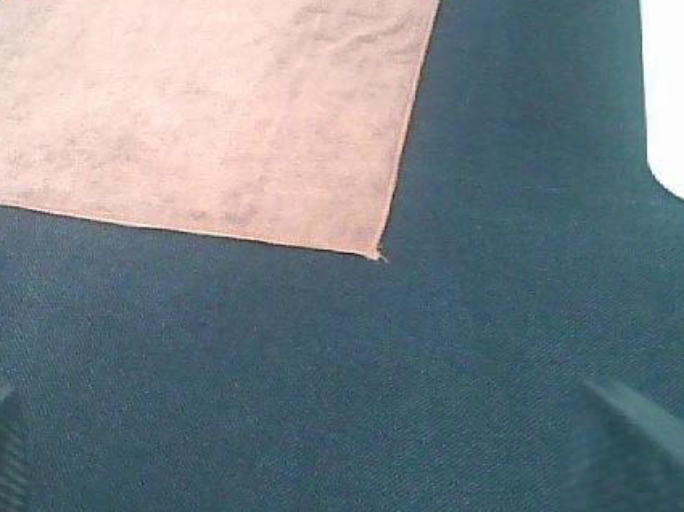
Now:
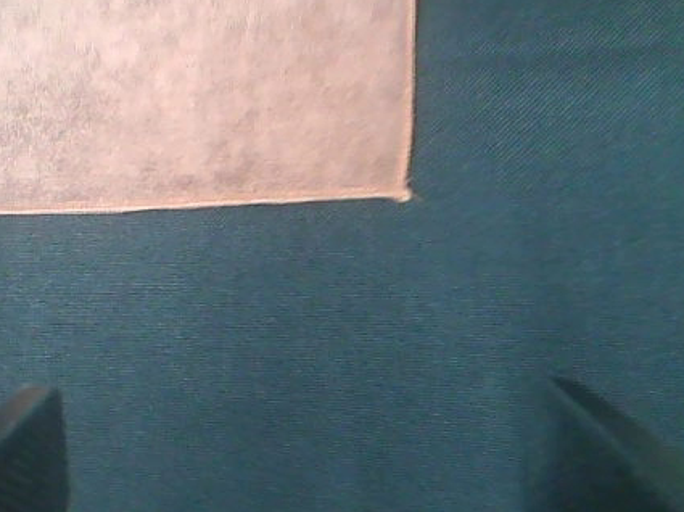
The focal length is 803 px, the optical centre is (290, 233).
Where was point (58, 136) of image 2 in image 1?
[98, 165]
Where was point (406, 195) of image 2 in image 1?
[376, 256]
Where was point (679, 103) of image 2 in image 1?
[591, 235]
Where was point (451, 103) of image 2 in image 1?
[421, 203]
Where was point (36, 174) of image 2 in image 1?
[70, 187]
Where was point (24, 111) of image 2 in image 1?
[74, 143]
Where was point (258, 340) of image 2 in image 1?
[232, 337]
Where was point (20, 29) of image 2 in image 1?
[85, 89]
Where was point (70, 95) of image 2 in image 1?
[115, 140]
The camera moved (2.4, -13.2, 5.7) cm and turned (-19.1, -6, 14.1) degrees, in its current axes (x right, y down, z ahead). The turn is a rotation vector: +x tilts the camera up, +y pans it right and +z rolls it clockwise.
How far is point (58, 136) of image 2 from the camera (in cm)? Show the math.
Match in image 1: (98, 165)
Lens distortion: small
With the camera's turn undone = (98, 165) rotated by (19.1, 6, -14.1) degrees = (128, -73)
Parallax in y = -73 − 136 = -209 px
Pixels from centre = -73 − 233 = -306 px
Depth = (focal length × move down − pixels from centre × move ahead) / parallax = (803 × (-13.2) − (-306) × 5.7) / (-209) = (-10599.6 − (-1744.2)) / (-209) = -8855.4 / (-209) = 42.4 cm
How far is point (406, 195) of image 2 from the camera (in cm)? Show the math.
Match in image 1: (376, 256)
Lens distortion: small
With the camera's turn undone = (376, 256) rotated by (19.1, 6, -14.1) degrees = (438, -54)
Parallax in y = -54 − 195 = -249 px
Pixels from centre = -54 − 233 = -287 px
Depth = (focal length × move down − pixels from centre × move ahead) / parallax = (803 × (-13.2) − (-287) × 5.7) / (-249) = (-10599.6 − (-1635.9)) / (-249) = -8963.7 / (-249) = 36.0 cm
